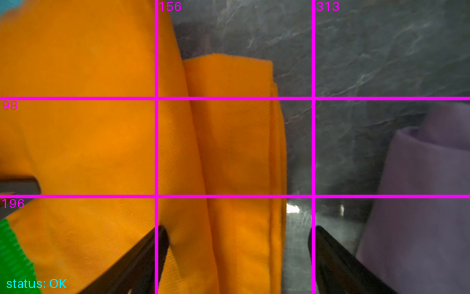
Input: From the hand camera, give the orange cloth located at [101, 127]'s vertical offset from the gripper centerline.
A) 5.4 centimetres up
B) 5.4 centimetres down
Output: A
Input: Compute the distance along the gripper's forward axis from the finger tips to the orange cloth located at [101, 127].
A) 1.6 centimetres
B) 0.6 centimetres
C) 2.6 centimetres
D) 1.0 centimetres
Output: C
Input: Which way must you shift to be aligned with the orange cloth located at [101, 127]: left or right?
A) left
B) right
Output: A
